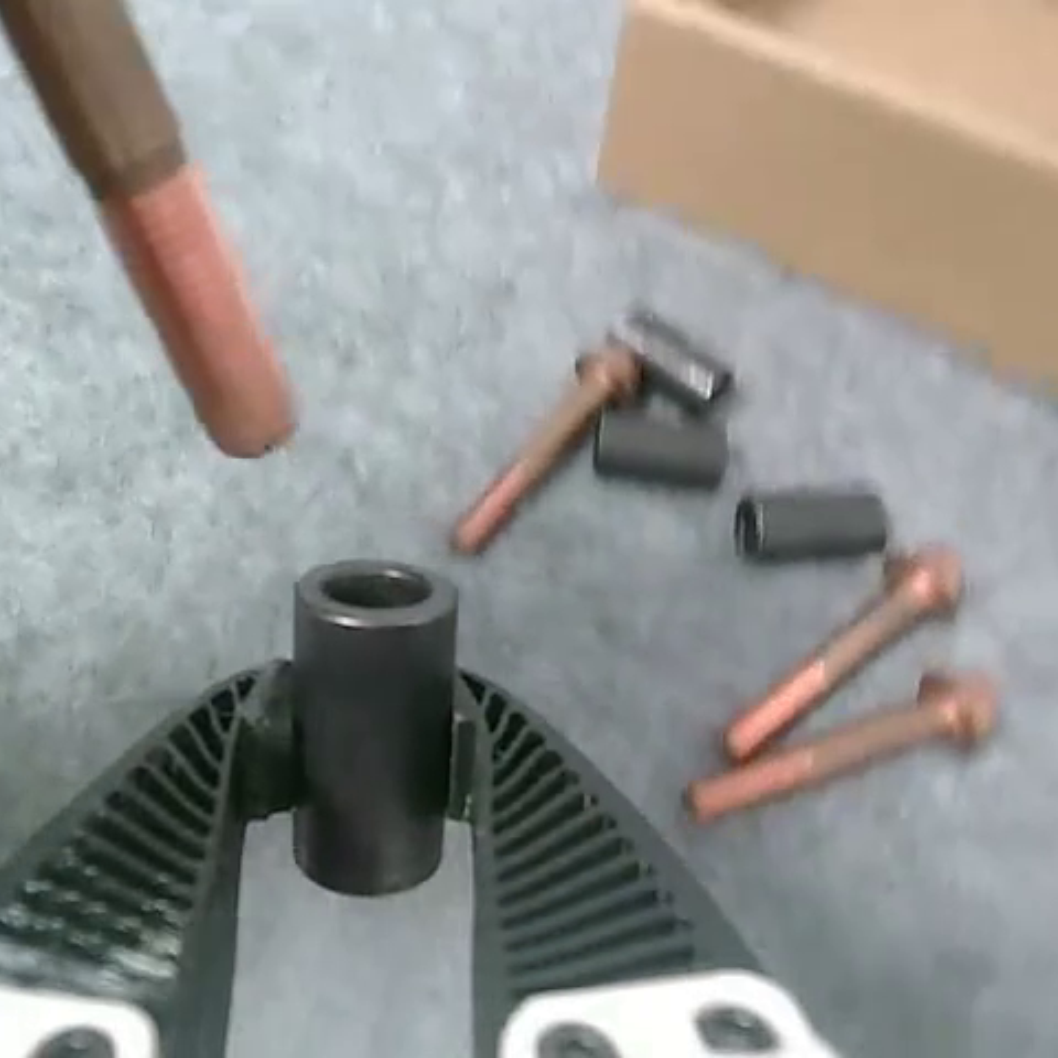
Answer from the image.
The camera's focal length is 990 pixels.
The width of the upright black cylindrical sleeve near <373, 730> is 19 millimeters.
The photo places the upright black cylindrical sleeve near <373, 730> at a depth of 118 millimeters.
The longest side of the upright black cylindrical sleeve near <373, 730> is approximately 42 millimeters.
